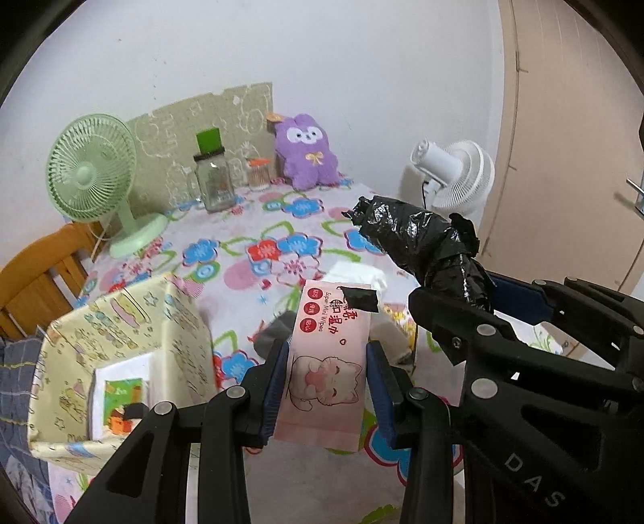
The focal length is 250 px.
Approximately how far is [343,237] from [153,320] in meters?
0.299

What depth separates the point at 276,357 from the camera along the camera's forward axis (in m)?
0.100

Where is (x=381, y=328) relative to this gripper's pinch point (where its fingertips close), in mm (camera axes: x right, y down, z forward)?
(51, 7, 82)

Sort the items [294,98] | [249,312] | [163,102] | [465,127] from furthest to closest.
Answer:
[465,127] > [294,98] > [163,102] > [249,312]

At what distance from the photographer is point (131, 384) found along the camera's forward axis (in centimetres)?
18.1

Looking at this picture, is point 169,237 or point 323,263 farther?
point 169,237

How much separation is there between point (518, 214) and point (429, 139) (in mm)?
586

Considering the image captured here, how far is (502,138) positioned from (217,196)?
1.220 metres

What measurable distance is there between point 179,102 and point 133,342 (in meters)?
0.561

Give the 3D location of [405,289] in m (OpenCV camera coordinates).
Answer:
(0.103, 0.010, 0.302)

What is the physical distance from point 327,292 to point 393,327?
0.330ft

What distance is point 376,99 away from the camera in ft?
1.975

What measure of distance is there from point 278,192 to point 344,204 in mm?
177

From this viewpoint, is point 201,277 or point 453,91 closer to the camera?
point 201,277

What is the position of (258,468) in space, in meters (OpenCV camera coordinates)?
(-0.054, 0.154, 0.157)

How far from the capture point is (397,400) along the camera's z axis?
0.073 meters

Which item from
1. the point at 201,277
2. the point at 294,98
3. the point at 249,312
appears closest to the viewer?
the point at 249,312

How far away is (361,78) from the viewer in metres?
0.541

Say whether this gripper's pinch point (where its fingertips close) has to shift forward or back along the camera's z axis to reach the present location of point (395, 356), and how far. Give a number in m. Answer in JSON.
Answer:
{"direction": "forward", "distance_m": 0.065}

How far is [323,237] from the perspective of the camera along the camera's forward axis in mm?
398

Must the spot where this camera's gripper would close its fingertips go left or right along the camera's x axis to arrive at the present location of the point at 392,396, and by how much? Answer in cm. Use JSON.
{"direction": "right", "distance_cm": 2.3}

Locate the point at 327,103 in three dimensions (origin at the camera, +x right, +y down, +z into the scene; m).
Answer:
(0.010, -0.501, 0.567)

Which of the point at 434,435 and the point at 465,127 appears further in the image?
the point at 465,127

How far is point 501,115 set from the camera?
75.1 centimetres

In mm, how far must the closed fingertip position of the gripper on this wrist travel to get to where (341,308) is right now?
22

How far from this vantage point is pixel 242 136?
54.1 cm

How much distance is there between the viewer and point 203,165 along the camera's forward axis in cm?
43.4
